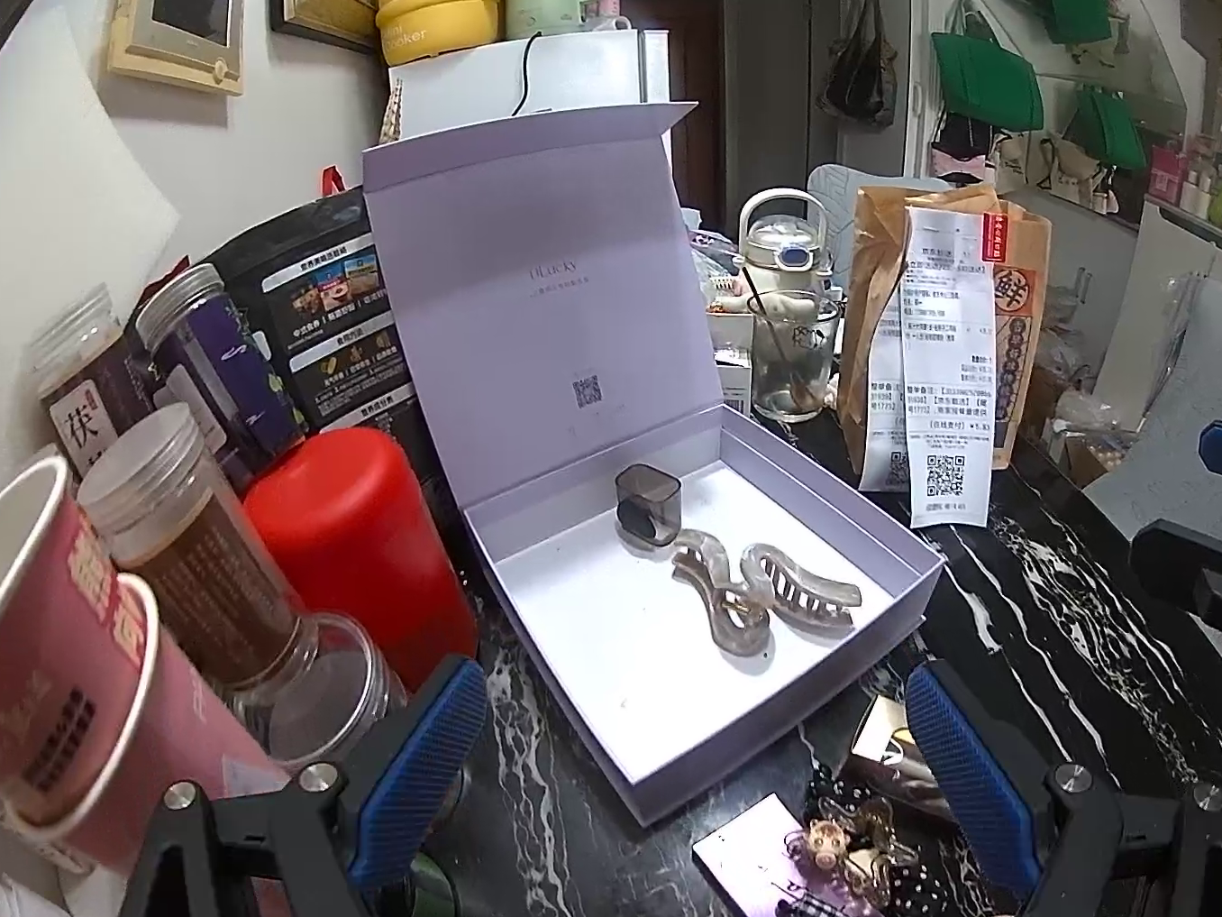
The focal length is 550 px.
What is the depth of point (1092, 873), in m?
0.04
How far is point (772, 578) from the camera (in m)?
0.33
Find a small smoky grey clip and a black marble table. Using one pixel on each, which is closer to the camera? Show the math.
Small smoky grey clip: at (649, 505), depth ≈ 37.3 cm
Black marble table: at (1036, 618), depth ≈ 33.4 cm
Depths: 33.4 < 37.3
Closer: black marble table
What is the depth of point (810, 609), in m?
0.33
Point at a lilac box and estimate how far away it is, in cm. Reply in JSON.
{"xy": [550, 527], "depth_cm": 39.7}
